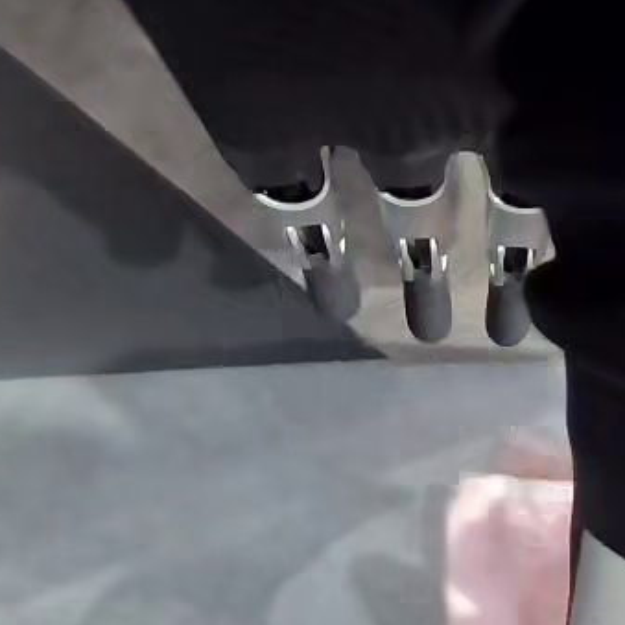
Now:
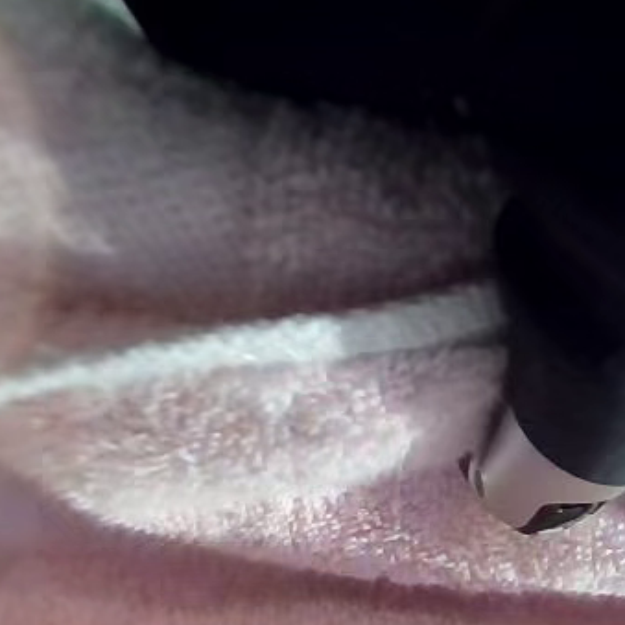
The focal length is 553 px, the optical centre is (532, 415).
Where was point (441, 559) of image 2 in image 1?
out of view
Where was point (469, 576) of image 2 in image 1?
out of view
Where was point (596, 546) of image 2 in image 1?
out of view
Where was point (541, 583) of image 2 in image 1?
out of view
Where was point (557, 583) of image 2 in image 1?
out of view
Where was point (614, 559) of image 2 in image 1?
out of view
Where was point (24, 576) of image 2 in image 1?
out of view
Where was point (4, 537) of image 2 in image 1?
out of view
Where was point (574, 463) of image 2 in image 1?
moved
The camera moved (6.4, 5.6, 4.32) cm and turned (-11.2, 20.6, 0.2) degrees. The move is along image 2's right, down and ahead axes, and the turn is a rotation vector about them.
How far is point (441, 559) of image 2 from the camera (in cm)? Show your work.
In image 1: out of view, so can't triangulate
Depth by eye: about 10.5 cm
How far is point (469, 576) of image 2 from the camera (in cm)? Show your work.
In image 1: out of view, so can't triangulate
Depth by eye: about 10.7 cm
